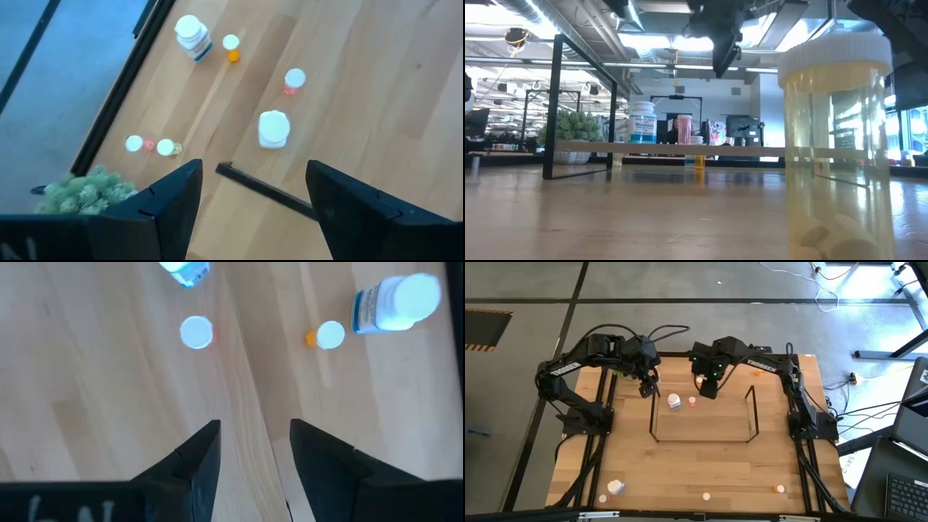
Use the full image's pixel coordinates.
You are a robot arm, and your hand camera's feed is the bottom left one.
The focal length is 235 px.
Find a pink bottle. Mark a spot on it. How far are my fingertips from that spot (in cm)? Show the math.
Where the fingertips would meet: pixel (252, 430), depth ≈ 10.9 cm
Pink bottle: pixel (195, 333), depth ≈ 19.4 cm
Forward = object depth - fingertip depth = 19.4 - 10.9 = 8.5 cm
Right of the fingertips ≈ -3.9 cm
Down from the fingertips ≈ -6.6 cm
Distance = √(forward² + right² + down²) = √(8.5² + (-3.9)² + (-6.6)²) = 11.4 cm
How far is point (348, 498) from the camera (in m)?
0.064
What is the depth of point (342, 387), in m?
0.298
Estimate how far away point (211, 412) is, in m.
0.267
